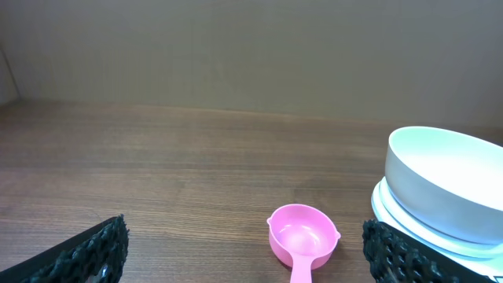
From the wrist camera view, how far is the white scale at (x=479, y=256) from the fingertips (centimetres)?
30.5 cm
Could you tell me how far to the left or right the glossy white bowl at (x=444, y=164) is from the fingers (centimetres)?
27.2 cm right
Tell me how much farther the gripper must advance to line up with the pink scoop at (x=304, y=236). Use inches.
5.9 in
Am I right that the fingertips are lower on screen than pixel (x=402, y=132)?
yes
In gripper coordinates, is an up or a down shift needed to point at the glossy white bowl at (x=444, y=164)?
down
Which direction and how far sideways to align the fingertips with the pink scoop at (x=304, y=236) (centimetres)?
6.2 cm right
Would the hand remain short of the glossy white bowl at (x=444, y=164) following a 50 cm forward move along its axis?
no
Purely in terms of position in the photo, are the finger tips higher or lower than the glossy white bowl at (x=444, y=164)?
lower
